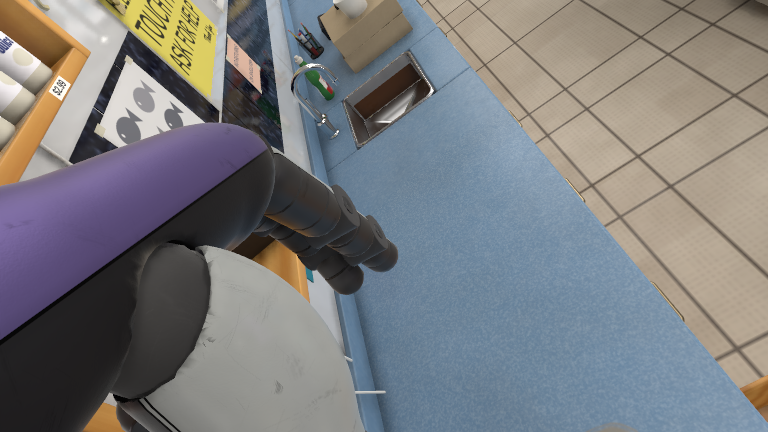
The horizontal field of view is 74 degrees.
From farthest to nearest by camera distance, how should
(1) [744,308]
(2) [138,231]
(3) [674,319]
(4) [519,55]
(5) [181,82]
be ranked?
(4) [519,55], (1) [744,308], (5) [181,82], (3) [674,319], (2) [138,231]

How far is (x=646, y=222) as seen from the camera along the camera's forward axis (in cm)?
183.1

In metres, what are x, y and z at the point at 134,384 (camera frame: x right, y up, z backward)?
(-0.057, -0.039, -0.117)

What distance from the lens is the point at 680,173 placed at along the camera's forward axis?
1.862m

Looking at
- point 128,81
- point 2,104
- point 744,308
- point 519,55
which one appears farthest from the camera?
point 519,55

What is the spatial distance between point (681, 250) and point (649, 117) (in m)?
0.648

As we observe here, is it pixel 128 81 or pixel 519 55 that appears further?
pixel 519 55

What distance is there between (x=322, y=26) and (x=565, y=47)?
1.248 m

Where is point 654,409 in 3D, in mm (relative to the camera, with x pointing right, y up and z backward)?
(443, -317, -832)

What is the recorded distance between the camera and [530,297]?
1079 millimetres

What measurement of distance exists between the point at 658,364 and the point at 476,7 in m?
3.000

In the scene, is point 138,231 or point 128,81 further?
point 128,81

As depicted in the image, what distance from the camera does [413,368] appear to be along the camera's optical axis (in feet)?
3.767

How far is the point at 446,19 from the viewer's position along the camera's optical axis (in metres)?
3.518

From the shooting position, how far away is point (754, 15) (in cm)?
206.6

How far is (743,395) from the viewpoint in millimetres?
777

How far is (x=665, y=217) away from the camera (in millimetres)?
1801

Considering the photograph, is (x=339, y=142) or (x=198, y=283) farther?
(x=339, y=142)

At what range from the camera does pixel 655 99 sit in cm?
211.4

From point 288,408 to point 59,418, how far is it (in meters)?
0.053

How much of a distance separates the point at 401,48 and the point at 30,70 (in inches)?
65.16

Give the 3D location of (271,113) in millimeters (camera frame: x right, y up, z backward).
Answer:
(-388, 354, -1755)

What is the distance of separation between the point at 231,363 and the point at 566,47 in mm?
2835
